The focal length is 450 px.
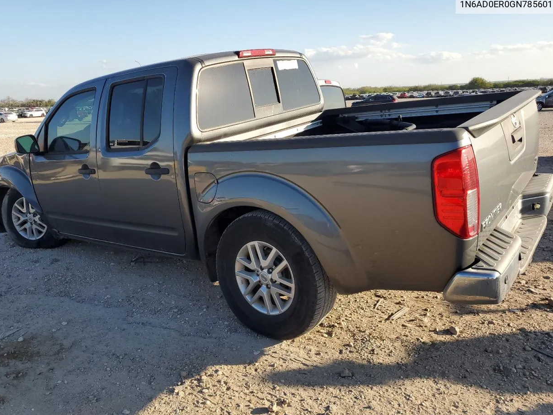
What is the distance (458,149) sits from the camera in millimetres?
2354

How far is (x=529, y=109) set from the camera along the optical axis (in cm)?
372

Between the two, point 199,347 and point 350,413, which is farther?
point 199,347

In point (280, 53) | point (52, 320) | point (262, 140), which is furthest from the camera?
point (280, 53)

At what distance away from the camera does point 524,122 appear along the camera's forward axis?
349 cm

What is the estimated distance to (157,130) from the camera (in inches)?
145

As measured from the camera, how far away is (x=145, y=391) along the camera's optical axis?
2.84 m

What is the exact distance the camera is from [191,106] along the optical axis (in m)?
3.52

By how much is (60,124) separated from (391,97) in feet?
114

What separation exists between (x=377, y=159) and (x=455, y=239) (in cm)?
61

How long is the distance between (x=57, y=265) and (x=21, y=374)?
2089 mm

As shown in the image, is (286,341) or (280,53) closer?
(286,341)

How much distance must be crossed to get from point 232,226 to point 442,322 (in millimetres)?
1743

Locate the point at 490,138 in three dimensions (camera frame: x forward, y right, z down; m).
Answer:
(2.68, 1.27, -0.41)

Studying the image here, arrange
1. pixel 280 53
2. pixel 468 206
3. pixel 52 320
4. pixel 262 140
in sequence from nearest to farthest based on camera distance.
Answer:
pixel 468 206 → pixel 262 140 → pixel 52 320 → pixel 280 53

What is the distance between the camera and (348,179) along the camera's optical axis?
268 cm

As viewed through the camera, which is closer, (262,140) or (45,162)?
(262,140)

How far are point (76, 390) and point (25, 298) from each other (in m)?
1.78

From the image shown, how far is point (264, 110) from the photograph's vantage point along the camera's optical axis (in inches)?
167

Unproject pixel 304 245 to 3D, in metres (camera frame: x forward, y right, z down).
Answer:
(2.99, 0.18, 0.25)

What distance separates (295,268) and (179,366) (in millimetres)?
1048

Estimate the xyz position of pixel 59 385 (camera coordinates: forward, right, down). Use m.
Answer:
(2.95, -1.44, 1.18)

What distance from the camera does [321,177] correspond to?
2777mm
